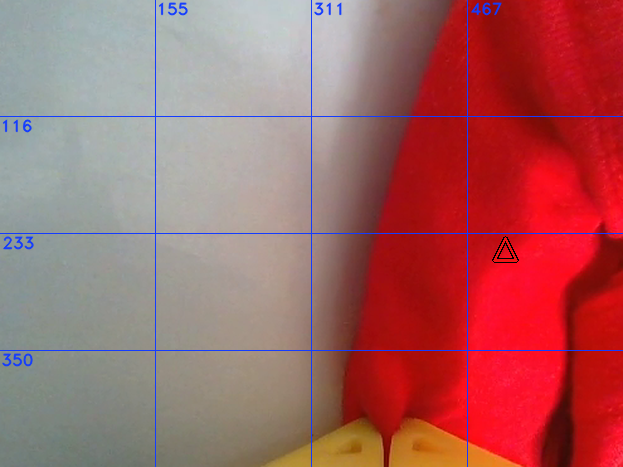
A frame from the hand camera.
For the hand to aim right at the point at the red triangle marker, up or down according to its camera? up
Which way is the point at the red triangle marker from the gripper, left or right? right
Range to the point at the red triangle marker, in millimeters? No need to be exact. 80
